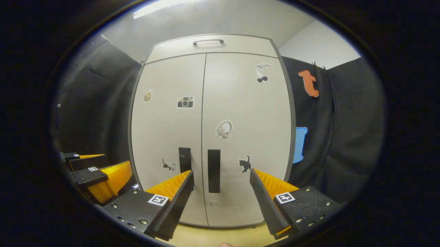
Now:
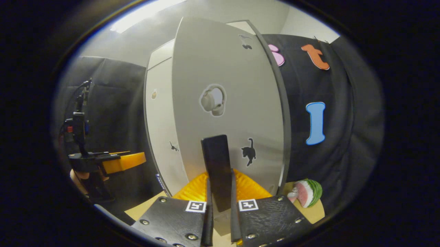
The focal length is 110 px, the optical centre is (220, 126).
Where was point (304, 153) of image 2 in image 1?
hidden
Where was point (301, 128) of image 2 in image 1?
hidden
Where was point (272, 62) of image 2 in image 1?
[289, 92]
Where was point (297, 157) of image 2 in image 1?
hidden
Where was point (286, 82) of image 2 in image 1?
hidden
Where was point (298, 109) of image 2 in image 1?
hidden
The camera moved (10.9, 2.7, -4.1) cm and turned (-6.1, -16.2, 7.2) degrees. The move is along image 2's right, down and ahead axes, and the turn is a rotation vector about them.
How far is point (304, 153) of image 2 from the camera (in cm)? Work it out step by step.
Match in image 1: hidden, so can't triangulate
Depth ≈ 55.2 cm
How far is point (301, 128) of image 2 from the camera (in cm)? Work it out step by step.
Match in image 1: hidden, so can't triangulate
Depth ≈ 54.0 cm
